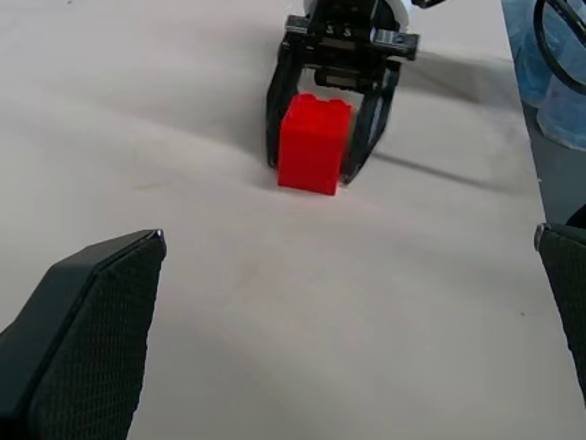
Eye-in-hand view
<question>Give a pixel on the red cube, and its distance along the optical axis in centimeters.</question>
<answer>313,146, 26 centimeters</answer>
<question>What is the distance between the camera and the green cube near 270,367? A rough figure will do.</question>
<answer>can't see any green cube</answer>
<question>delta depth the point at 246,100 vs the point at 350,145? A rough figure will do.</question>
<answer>5 centimeters</answer>
